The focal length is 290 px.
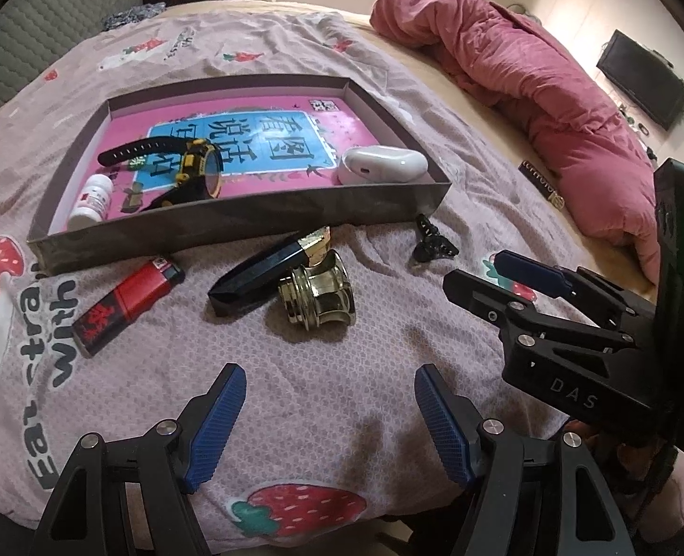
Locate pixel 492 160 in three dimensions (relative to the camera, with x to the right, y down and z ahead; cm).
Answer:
(21.0, -16.5, 34.5)

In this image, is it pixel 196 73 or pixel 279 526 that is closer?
pixel 279 526

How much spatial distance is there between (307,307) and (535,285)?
5.99 inches

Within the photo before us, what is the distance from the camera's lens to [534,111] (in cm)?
47.0

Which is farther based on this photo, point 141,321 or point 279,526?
point 141,321

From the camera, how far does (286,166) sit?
22.1 centimetres

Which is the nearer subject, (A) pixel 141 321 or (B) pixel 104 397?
(B) pixel 104 397

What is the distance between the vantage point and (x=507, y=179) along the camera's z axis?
1.091 ft

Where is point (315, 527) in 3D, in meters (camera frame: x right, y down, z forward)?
(-0.014, 0.144, 0.123)

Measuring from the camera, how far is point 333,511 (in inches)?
4.92

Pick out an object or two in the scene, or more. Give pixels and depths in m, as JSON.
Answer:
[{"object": "brass fitting", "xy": [318, 291], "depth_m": 0.146}]

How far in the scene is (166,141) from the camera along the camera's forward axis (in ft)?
0.575

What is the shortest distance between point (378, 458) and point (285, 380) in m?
0.066

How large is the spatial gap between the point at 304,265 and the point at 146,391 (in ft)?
0.384

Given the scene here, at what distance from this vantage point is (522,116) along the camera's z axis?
0.536 meters

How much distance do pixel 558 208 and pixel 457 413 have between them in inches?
18.21

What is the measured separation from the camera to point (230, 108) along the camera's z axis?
0.265 meters

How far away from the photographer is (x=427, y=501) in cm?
14.4
